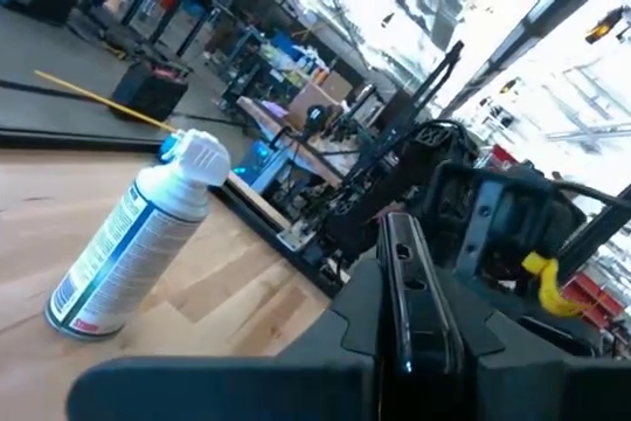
length of the spray can at (159,214):
22.0 centimetres
estimated depth of the spray can at (159,214):
30.8 centimetres
the spray can at (159,214) width, estimated:
6.3 centimetres
